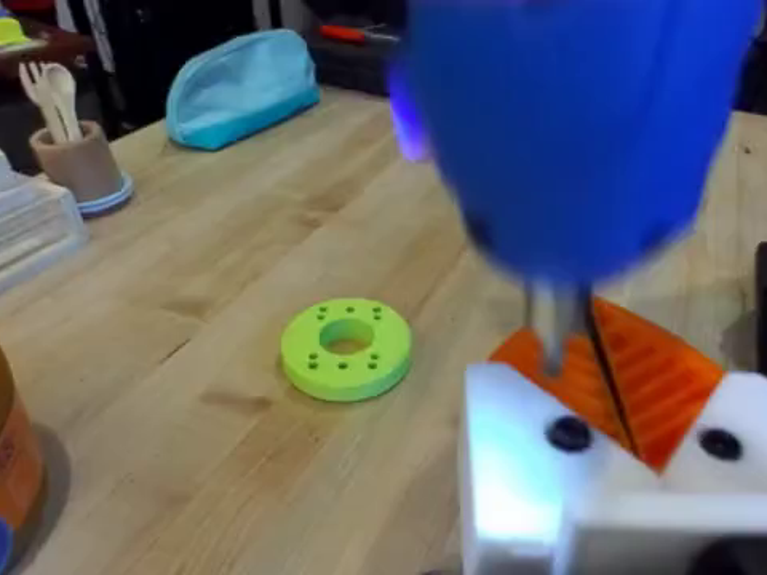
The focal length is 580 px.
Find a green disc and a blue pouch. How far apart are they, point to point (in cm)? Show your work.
Green disc: pixel (339, 376), depth ≈ 36.9 cm
Blue pouch: pixel (243, 85), depth ≈ 68.7 cm
Difference across the image ≈ 34.1 cm
Depth difference = 68.7 - 36.9 = 31.8 cm
Straight-line distance = √(difference across the image² + depth difference²) = √(34.1² + 31.8²) = 46.6 cm
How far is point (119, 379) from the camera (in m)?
0.384
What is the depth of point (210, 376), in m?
0.389
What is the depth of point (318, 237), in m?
0.531
